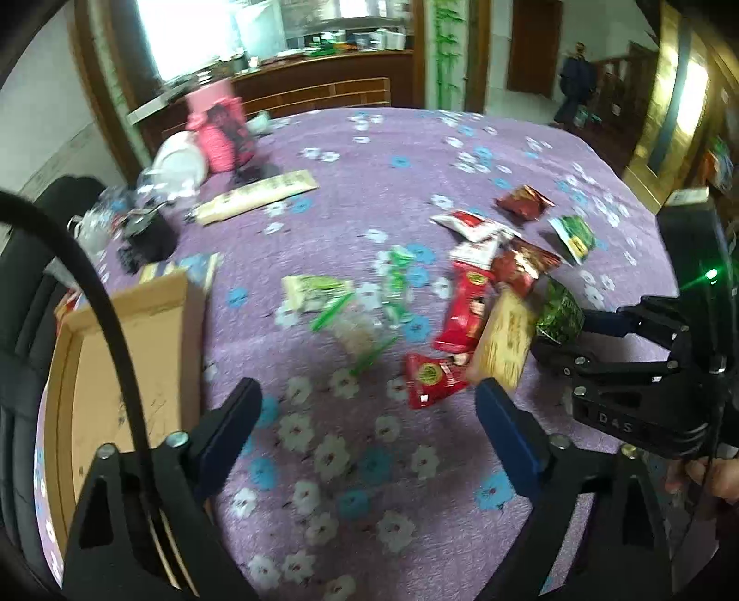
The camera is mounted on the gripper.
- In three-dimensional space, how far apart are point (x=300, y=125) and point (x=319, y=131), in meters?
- I get 0.052 m.
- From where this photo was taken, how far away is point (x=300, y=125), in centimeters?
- 40.3 cm from the camera.
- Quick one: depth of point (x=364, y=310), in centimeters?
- Estimated at 20.5 cm.
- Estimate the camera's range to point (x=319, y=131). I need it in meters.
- Looks like 0.383 m.
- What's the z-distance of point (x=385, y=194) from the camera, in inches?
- About 11.2 in.
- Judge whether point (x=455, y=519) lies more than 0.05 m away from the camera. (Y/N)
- Y
